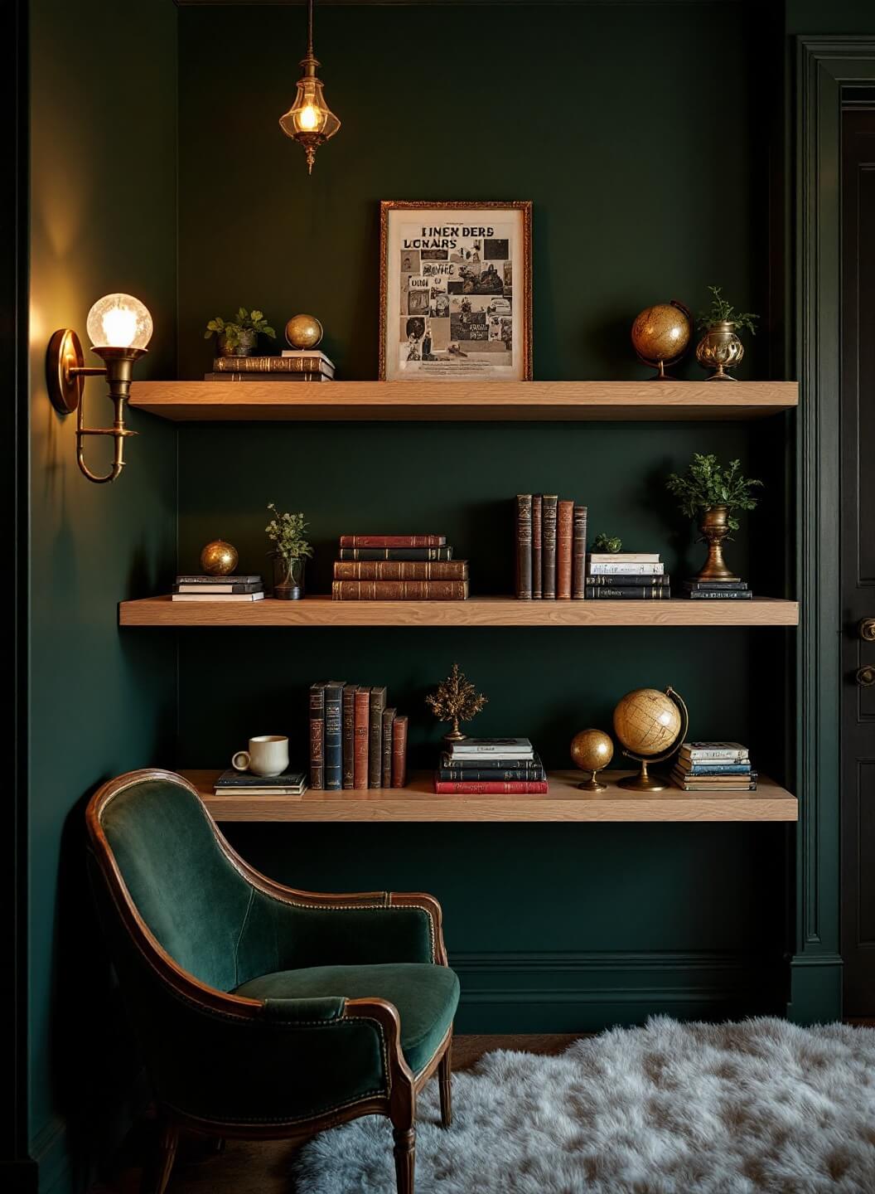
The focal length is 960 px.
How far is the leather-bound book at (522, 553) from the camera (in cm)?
260.4
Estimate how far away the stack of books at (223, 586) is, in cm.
254.3
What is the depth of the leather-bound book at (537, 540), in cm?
261.1
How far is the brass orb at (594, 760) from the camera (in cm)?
264.1
